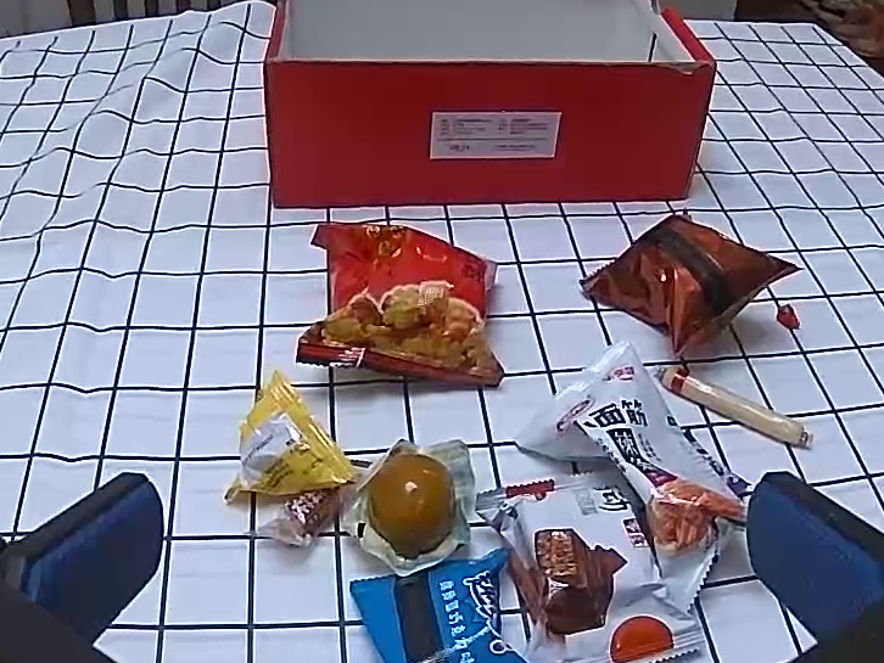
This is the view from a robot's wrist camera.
[request] Width across the brown egg at pixel (408,498), please.
[reply] About 4.1 centimeters
[request] So how far is the brown egg at pixel (408,498) from the yellow packet at pixel (286,449)?
[reply] About 5.7 centimeters
[request] please estimate depth for the brown egg at pixel (408,498)
[reply] About 37.7 centimeters
